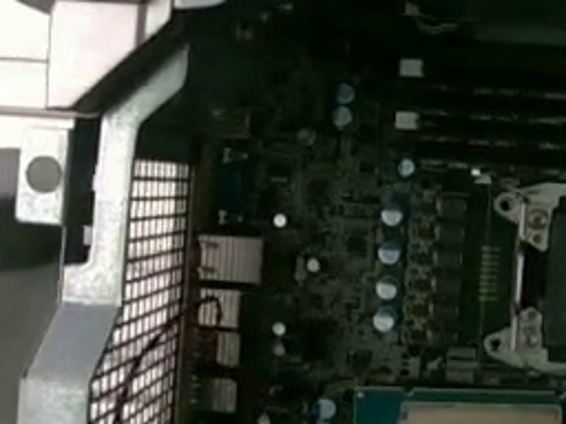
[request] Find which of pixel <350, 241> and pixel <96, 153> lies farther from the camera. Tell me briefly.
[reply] My answer is pixel <350, 241>.
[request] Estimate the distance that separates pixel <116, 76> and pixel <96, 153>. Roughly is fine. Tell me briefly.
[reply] Approximately 2 cm.
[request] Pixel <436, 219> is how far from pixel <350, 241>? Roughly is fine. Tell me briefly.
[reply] 4 cm or so.
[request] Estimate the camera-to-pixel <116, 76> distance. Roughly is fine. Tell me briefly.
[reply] Its depth is about 22 cm.
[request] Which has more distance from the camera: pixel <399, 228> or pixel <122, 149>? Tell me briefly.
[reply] Pixel <399, 228> is the farther one.
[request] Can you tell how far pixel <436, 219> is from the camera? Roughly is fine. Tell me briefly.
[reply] The depth is 34 cm.
